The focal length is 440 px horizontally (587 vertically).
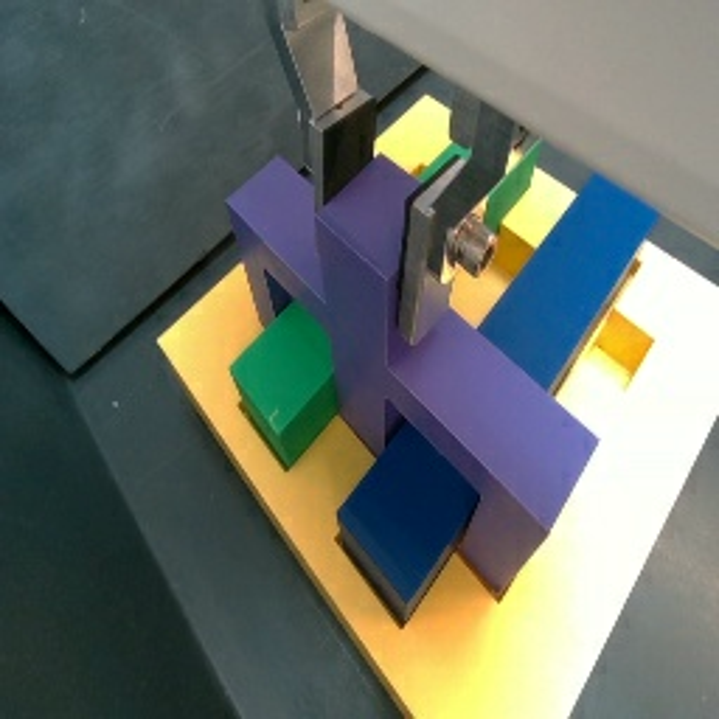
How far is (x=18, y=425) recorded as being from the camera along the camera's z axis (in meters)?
0.227

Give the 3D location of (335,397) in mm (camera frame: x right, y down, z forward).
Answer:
(-7, 12, 209)

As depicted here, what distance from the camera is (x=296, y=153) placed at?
365mm

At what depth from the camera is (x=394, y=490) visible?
0.558 feet

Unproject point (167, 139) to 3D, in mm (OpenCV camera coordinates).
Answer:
(-133, -122, 316)

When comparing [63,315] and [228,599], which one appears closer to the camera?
[228,599]

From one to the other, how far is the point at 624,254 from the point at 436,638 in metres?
0.163

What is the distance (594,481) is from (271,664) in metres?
0.169

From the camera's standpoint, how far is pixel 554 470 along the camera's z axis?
0.134 metres

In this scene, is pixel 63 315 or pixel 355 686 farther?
pixel 63 315

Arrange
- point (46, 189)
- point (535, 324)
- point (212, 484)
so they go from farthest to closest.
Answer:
point (46, 189) > point (212, 484) > point (535, 324)

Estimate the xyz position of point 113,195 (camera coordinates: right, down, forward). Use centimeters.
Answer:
(-16.5, -8.7, 30.3)

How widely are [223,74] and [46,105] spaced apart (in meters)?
0.119

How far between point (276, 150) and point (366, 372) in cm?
24.0

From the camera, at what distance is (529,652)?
0.557 feet

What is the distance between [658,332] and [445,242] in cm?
18.0

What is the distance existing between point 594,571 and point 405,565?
8.5cm

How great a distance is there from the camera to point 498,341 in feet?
0.649

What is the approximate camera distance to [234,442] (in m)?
0.216

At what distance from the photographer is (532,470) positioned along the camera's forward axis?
5.28 inches

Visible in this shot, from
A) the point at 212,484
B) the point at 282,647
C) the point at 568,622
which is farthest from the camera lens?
the point at 212,484

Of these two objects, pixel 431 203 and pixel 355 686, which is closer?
pixel 431 203

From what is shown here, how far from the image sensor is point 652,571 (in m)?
0.228
